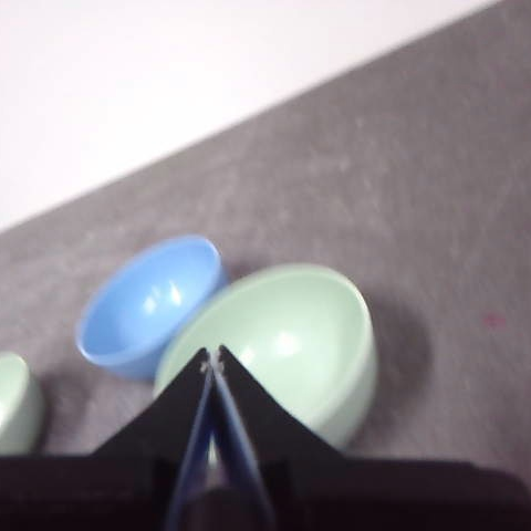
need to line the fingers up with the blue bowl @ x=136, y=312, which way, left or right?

left

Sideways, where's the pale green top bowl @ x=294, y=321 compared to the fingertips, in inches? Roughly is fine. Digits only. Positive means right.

+2

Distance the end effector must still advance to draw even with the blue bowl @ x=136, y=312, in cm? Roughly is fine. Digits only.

30

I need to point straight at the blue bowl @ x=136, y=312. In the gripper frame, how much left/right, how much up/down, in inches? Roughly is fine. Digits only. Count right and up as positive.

(-3, -5)

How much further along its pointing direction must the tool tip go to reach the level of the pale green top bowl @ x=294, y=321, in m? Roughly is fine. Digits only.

0.19

